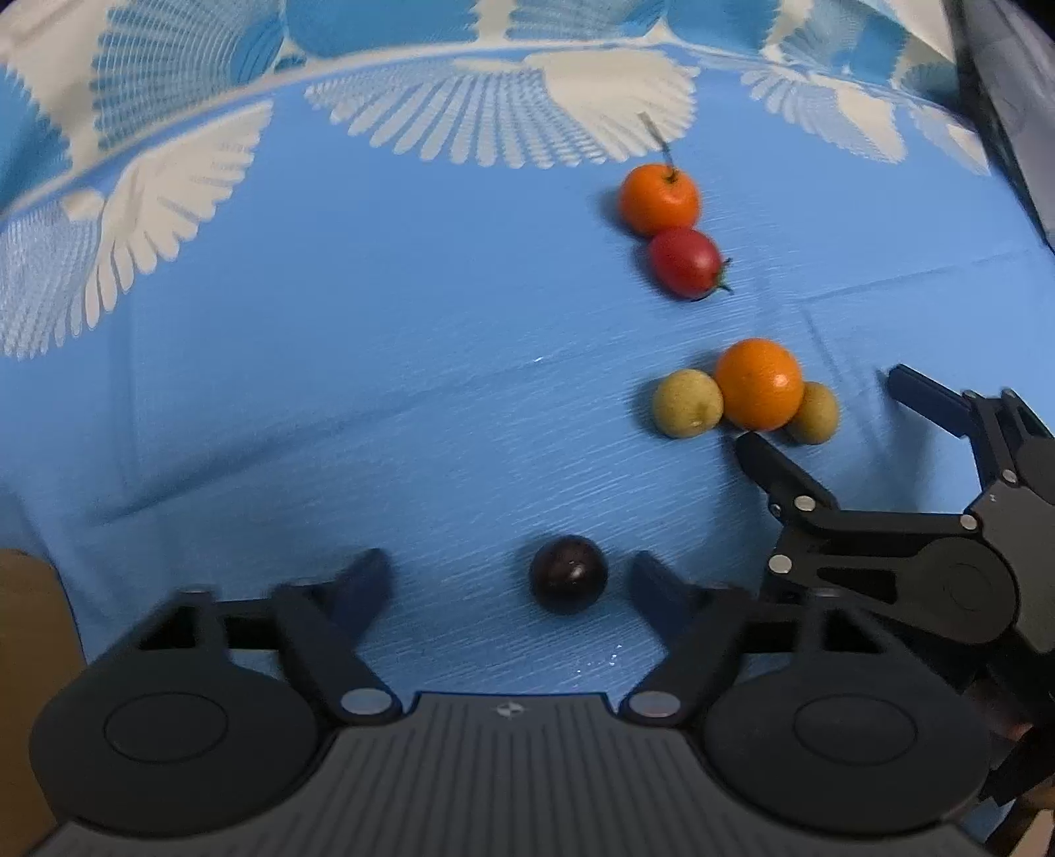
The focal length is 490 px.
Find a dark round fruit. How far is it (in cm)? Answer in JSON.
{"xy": [569, 569], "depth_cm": 14.2}
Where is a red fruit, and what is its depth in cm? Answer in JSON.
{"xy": [686, 260], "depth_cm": 18.6}
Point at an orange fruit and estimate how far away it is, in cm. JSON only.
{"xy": [759, 376], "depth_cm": 16.3}
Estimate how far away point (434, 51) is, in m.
0.26
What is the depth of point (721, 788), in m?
0.04
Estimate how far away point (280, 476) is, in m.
0.16
